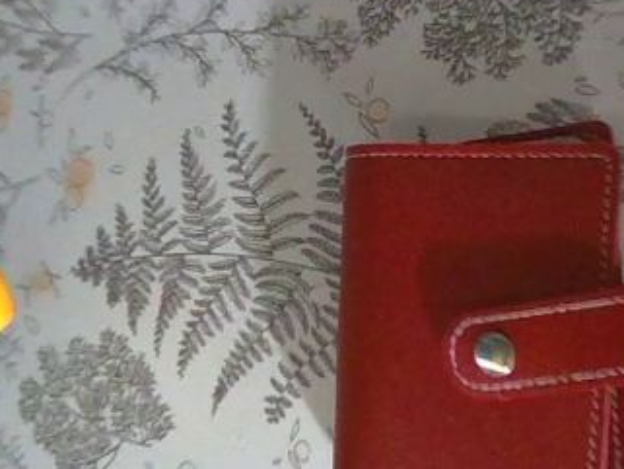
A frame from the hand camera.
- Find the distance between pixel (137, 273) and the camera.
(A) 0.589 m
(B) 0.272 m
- B
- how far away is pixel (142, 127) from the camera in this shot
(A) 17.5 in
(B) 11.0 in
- B
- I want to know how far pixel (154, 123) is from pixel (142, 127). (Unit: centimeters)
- 0.6 cm
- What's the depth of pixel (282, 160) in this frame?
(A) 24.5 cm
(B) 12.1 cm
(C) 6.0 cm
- A
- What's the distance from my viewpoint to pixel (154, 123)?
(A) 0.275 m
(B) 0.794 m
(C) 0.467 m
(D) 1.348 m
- A
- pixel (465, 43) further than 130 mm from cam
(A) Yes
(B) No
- A
